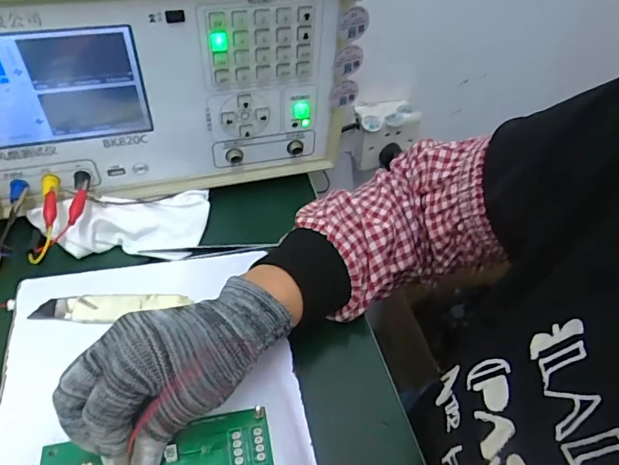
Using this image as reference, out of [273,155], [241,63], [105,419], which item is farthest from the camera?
[273,155]

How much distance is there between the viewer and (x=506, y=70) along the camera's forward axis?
695 millimetres

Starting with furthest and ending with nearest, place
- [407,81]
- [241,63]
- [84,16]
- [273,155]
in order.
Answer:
[407,81] → [273,155] → [241,63] → [84,16]

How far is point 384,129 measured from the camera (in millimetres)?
653

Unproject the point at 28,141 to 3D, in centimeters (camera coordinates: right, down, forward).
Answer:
(-22.3, -7.3, 37.6)

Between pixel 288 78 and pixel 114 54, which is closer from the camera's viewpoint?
pixel 114 54

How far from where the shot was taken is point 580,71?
722 mm

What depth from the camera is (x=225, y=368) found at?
0.28 meters

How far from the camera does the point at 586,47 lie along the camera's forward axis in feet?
2.28

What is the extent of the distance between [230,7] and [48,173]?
0.21m

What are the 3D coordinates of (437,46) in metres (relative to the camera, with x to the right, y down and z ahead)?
(0.169, -0.246, 0.625)

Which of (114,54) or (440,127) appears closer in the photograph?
(114,54)

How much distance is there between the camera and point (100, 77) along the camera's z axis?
0.36 metres

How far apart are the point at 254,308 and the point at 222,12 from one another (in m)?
0.22

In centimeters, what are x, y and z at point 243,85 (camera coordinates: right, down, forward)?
(-5.4, -12.2, 39.3)

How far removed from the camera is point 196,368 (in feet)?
0.87

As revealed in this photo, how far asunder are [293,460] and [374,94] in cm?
50.4

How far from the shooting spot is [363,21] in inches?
14.84

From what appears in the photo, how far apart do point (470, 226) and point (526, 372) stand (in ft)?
0.41

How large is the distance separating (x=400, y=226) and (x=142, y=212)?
0.23 meters

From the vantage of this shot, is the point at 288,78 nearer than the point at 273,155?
Yes

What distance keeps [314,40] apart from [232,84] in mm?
75

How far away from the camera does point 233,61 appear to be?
1.241 feet
